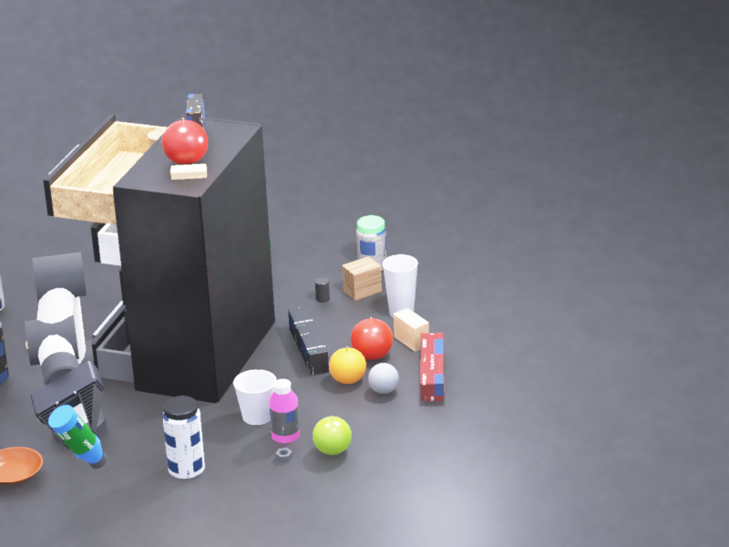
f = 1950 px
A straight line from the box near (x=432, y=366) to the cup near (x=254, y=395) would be 0.4 m long.
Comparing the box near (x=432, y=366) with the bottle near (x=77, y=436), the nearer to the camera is the bottle.
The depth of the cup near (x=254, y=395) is 3.5 m.
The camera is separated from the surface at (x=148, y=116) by 4.8 m.
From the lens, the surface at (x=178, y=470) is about 3.4 m away.
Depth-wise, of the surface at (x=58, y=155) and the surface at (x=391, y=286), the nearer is the surface at (x=391, y=286).
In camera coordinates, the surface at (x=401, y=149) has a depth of 4.6 m.
